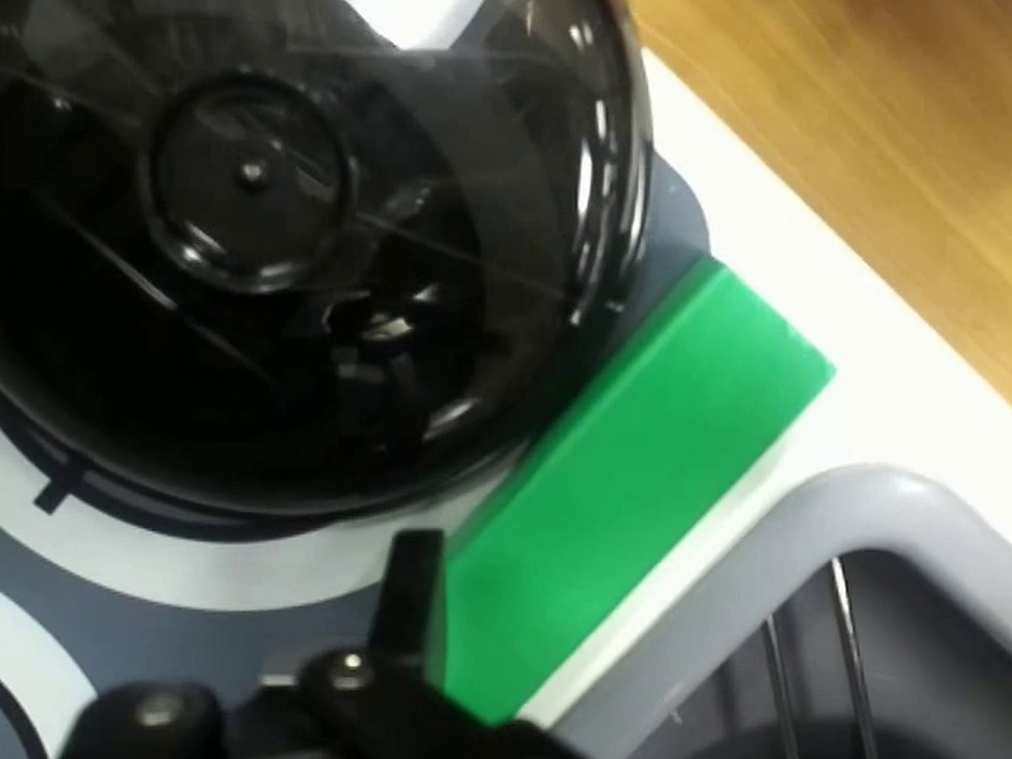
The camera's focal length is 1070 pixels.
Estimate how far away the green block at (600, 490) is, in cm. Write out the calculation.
Physical size ≈ 3.0 cm
Edge pixels: (543, 440), (669, 552)
Size in pixels = √((669 - 543)² + (552 - 440)²) = 169 px
Distance from the camera = focal length × physical size / size in pixels = 1070 × 3.0 / 169 = 19.0 cm
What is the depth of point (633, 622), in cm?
21.0
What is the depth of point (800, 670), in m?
0.278
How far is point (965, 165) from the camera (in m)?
0.707
